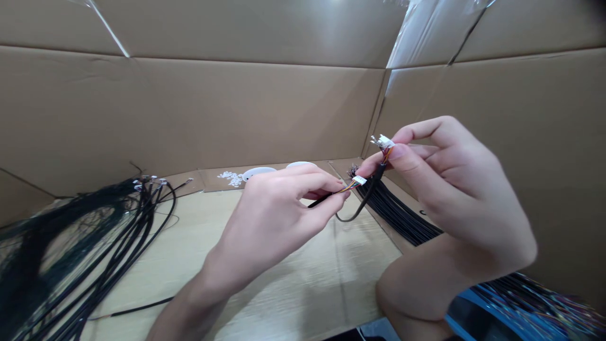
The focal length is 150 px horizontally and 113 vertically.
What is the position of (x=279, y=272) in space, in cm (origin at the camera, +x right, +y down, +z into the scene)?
(-5.5, 26.5, 29.4)

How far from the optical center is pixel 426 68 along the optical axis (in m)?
0.39

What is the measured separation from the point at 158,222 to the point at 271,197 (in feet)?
1.60

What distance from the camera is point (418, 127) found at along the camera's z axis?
112mm

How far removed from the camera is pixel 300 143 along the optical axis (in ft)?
2.08

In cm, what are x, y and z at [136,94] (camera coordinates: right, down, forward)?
(-46.3, -26.6, 41.1)

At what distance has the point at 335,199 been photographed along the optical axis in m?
0.14

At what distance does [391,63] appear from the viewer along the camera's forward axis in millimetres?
491

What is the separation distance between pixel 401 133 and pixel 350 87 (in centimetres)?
55.4

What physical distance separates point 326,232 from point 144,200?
1.777 ft

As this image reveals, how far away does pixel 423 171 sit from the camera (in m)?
0.11

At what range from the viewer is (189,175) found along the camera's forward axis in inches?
23.06

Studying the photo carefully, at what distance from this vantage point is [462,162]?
94 mm

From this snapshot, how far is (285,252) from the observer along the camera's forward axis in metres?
0.10

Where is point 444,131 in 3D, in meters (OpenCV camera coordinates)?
(0.090, -0.033, 0.102)
